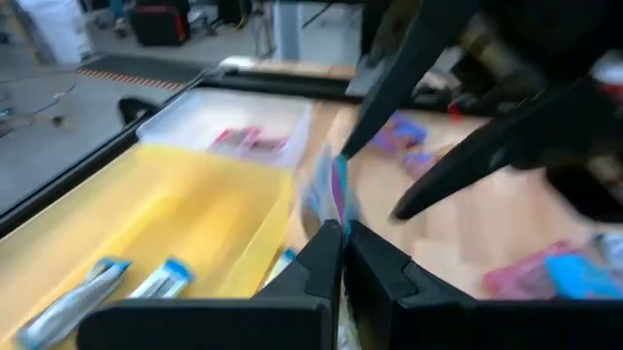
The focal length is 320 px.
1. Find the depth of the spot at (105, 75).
305.3 centimetres
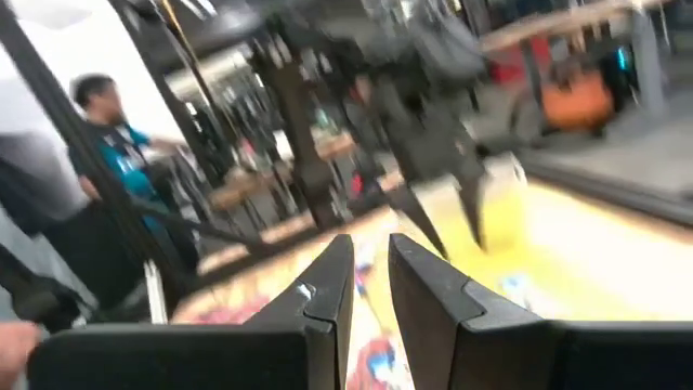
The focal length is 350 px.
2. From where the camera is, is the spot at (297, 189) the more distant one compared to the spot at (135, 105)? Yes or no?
No
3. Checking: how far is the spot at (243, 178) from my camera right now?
187.3 centimetres
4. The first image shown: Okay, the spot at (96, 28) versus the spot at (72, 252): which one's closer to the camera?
The spot at (72, 252)
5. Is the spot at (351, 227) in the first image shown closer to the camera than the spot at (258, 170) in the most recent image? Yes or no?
Yes
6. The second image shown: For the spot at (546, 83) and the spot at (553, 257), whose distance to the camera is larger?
The spot at (546, 83)
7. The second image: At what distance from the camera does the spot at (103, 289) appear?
290.8 centimetres
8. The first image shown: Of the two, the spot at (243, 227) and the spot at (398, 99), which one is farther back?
The spot at (243, 227)
